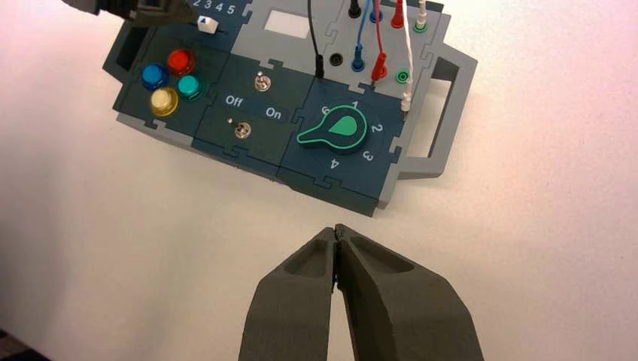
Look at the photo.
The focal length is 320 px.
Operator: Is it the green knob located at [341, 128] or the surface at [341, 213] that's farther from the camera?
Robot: The surface at [341, 213].
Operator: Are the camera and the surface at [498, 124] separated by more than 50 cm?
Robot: No.
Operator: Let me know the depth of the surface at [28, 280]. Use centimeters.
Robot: 43.5 cm.
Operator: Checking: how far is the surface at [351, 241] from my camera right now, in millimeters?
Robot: 115 mm.
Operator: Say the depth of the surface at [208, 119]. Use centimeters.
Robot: 33.5 cm.
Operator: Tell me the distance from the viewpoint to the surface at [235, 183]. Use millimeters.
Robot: 410 mm.
